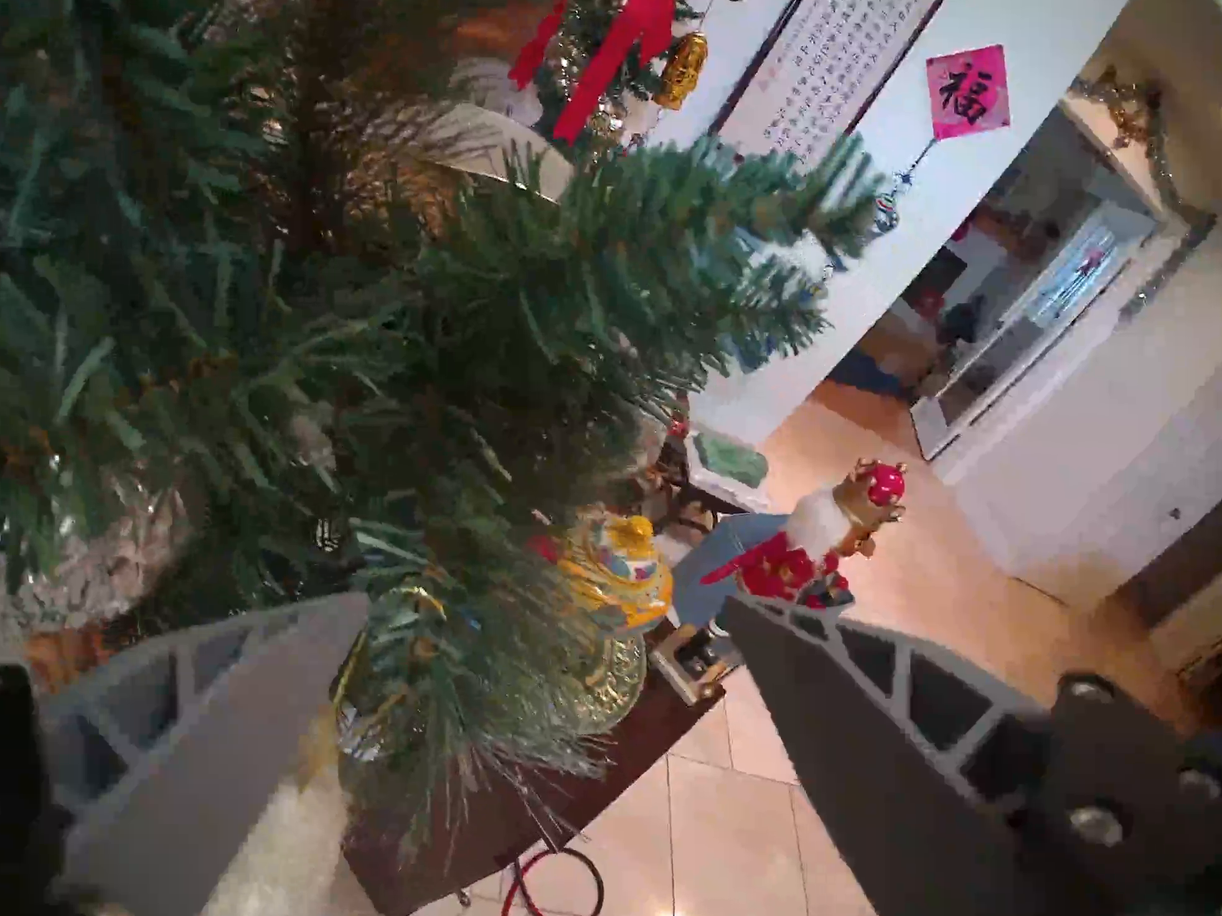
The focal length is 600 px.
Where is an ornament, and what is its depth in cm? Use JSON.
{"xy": [682, 69], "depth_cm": 86.7}
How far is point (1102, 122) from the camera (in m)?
2.296
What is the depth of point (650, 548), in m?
0.608
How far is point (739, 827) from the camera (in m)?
1.400
